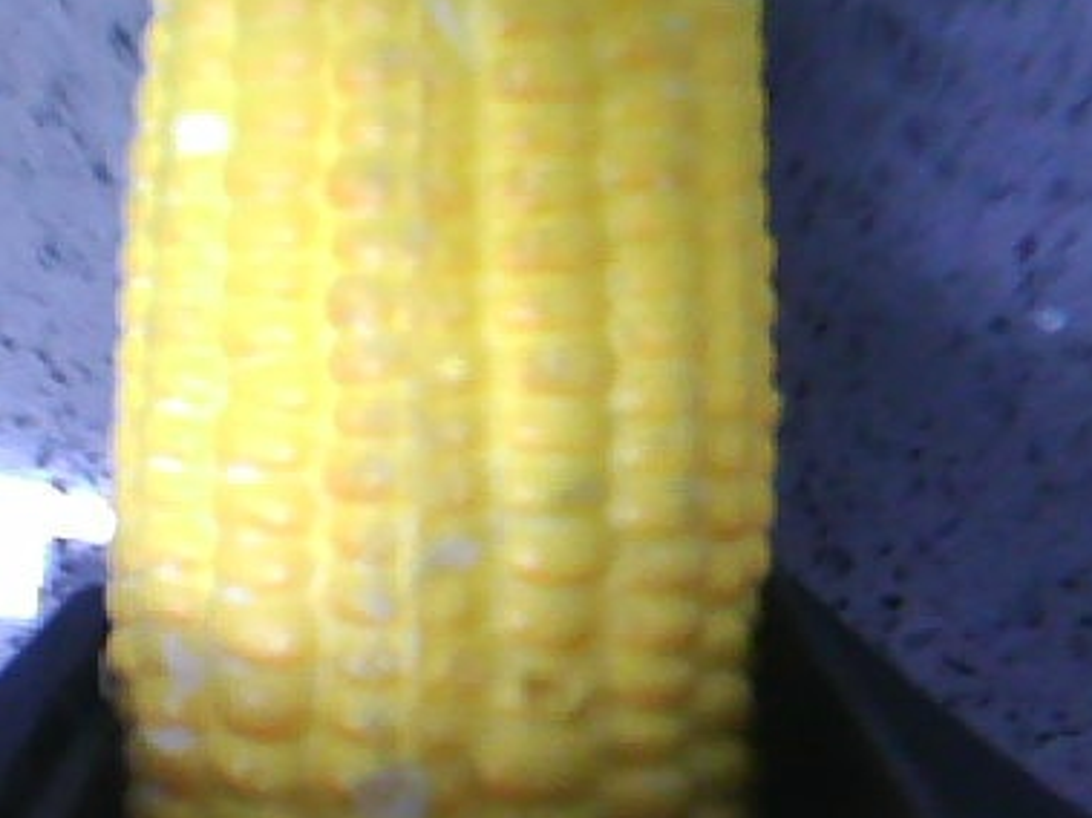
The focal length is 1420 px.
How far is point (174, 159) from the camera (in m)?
0.093
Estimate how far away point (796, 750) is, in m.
0.087
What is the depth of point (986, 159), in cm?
15.1
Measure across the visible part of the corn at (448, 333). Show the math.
Actual size ≈ 4.4 cm
Endpoints: (121, 323), (769, 344)
Apparent size = √((769 − 121)² + (344 − 323)²) = 648 px
